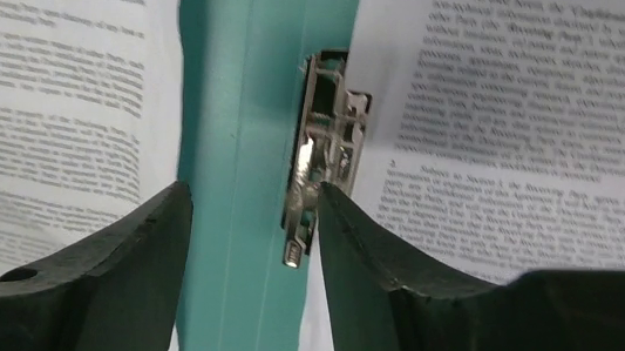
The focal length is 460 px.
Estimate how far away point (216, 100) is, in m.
0.18
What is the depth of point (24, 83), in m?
0.19
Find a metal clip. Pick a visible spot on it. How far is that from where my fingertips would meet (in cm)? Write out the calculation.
Where the fingertips would meet: pixel (252, 194), depth ≈ 14.9 cm
Metal clip: pixel (332, 125), depth ≈ 18.1 cm
Ahead = object depth - fingertip depth = 18.1 - 14.9 = 3.2 cm
Right of the fingertips ≈ 3.0 cm
Down from the fingertips ≈ -2.3 cm
Distance = √(ahead² + right² + down²) = √(3.2² + 3.0² + (-2.3)²) = 5.0 cm
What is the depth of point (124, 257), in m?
0.09
